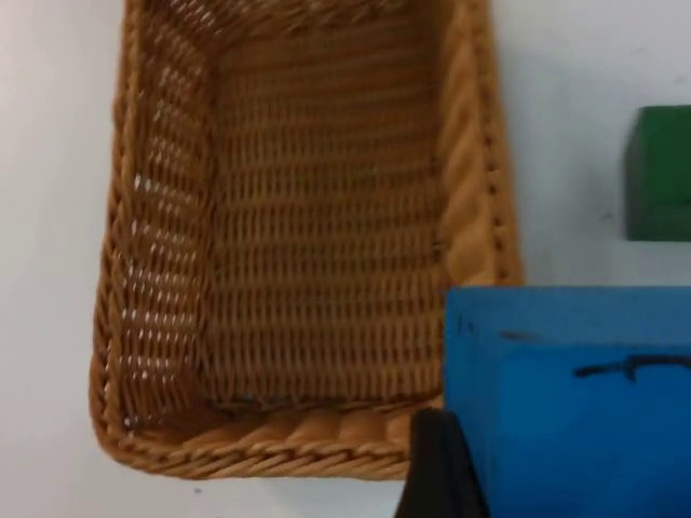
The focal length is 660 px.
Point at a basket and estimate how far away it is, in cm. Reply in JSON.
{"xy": [310, 180], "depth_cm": 37.1}
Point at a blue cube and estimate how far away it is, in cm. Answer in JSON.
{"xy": [567, 380], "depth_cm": 8.0}
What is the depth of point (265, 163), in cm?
38.1
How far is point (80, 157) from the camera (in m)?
0.42
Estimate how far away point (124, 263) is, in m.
0.32
